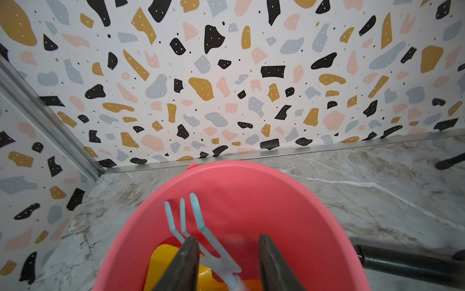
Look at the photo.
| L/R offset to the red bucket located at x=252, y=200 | 3.2 centimeters to the right |
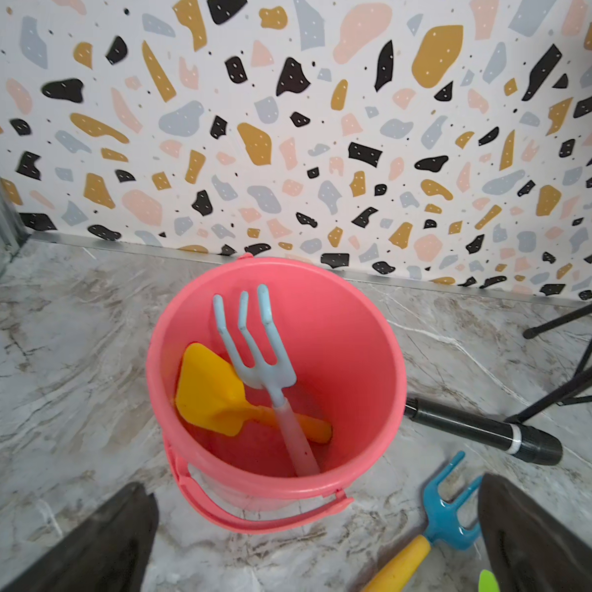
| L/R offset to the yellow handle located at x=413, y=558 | 10.1 centimeters to the right |
